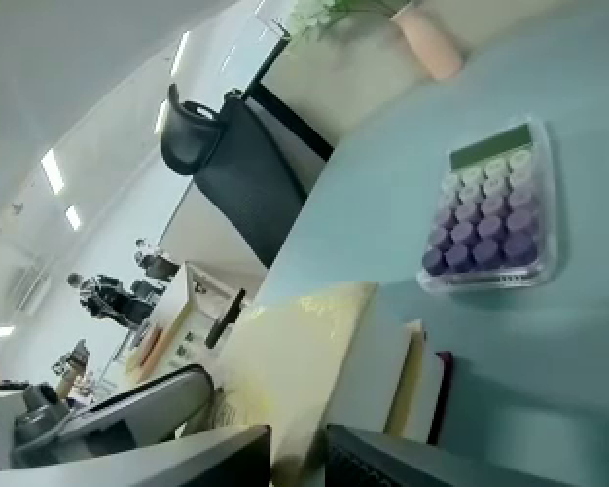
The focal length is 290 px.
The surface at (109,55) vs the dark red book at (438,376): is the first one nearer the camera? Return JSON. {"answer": false}
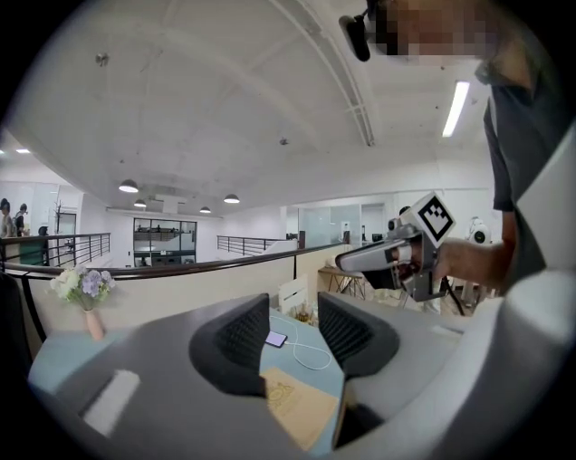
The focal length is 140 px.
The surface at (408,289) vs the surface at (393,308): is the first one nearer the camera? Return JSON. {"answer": false}
